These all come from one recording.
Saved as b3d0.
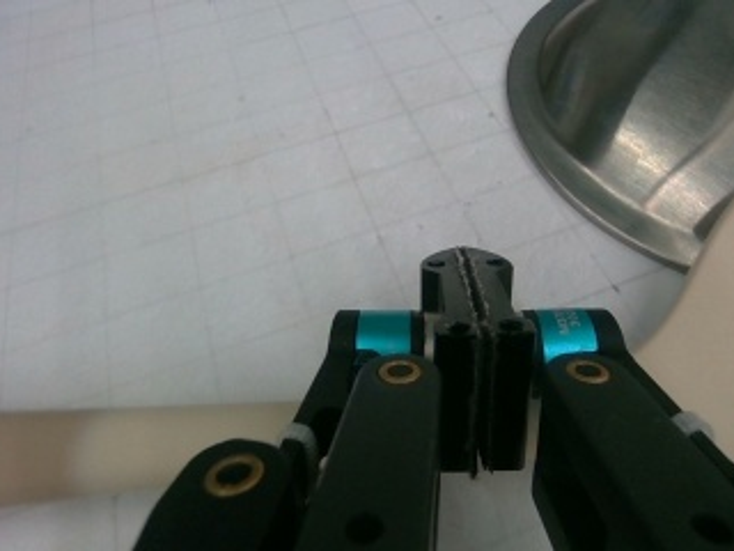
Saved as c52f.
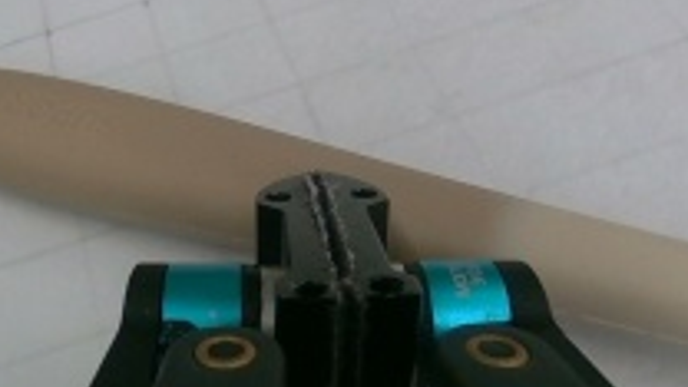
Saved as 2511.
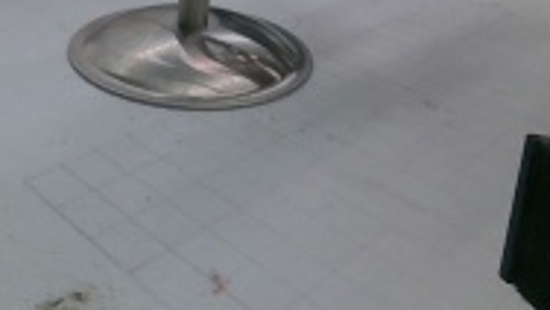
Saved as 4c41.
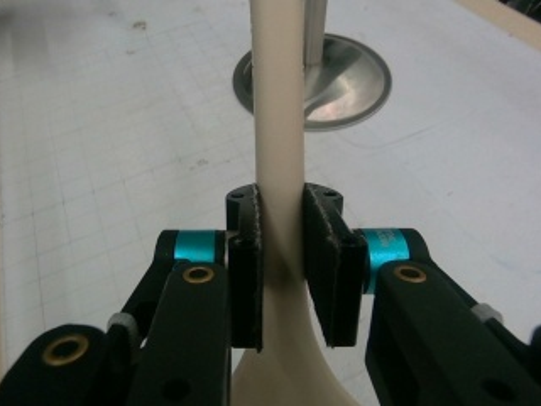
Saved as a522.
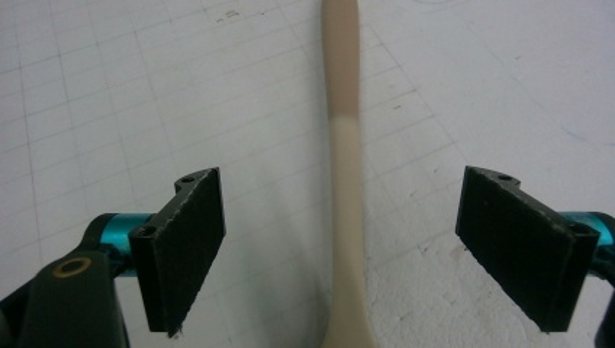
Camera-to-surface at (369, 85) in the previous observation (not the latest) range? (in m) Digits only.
0.335

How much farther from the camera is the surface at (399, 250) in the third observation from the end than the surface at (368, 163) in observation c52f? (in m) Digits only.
0.157

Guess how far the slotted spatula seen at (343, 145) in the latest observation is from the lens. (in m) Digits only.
0.172

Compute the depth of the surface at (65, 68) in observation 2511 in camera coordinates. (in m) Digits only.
0.356

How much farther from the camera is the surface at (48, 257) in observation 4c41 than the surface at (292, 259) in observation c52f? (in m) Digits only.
0.169

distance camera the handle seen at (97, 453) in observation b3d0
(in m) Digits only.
0.107

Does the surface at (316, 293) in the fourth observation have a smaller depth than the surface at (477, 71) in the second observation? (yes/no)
Yes

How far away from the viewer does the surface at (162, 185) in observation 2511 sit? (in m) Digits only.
0.276

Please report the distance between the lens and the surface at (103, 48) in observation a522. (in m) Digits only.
0.201

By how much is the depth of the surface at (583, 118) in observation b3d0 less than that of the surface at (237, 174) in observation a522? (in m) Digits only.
0.026

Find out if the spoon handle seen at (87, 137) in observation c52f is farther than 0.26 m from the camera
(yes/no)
No

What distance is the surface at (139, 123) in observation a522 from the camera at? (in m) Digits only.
0.178

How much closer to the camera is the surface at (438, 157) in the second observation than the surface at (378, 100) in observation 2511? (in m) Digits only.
0.239

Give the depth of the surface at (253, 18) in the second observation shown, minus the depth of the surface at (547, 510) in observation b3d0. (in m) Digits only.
0.085

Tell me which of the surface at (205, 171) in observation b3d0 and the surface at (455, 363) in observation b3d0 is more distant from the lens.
surface at (205, 171) in observation b3d0

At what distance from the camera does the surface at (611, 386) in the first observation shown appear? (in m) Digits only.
0.061

